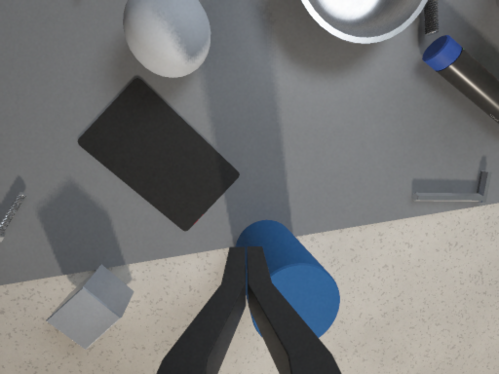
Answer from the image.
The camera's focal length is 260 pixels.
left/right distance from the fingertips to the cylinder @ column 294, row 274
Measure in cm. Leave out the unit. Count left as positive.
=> -2.2
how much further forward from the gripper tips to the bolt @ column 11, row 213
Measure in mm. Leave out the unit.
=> 51
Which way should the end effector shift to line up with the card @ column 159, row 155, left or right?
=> left
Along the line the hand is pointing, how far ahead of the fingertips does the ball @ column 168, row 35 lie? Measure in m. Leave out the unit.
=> 0.055
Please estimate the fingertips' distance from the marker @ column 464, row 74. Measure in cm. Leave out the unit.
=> 18.7
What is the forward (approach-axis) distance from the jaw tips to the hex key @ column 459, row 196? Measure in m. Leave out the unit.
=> 0.089
